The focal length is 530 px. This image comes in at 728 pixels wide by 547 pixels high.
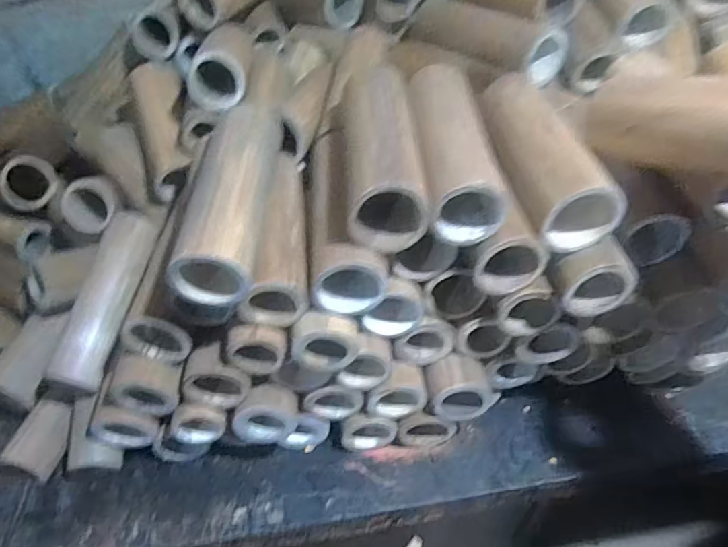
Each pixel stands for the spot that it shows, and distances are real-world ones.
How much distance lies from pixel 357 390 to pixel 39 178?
0.476 metres

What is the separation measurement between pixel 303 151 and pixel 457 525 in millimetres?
711

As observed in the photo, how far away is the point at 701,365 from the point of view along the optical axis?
0.533 meters

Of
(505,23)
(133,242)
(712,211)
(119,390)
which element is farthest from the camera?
(505,23)

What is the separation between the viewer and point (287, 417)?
459 millimetres

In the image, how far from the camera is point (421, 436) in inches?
20.40

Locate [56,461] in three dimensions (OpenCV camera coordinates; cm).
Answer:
(-38.1, 23.2, 61.5)

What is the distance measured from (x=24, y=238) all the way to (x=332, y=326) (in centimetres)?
47.0

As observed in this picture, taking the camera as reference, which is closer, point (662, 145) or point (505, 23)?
point (662, 145)

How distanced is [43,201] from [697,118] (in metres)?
0.670

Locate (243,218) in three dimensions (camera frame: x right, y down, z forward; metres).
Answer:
(-0.086, -0.037, 0.374)

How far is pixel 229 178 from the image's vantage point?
0.390m

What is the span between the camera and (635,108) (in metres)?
0.373

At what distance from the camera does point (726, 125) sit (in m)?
0.324

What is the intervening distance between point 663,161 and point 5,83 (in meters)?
0.948

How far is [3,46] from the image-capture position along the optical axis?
84.1 cm

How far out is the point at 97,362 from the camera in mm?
497

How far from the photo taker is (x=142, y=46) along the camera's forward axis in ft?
2.245

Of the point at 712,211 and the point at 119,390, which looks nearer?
the point at 712,211

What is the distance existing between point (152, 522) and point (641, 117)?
878 millimetres

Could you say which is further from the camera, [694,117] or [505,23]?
[505,23]

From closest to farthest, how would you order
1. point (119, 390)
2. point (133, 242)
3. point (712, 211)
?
1. point (712, 211)
2. point (119, 390)
3. point (133, 242)

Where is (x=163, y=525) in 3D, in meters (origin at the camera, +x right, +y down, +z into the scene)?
(-0.338, 0.425, 0.840)
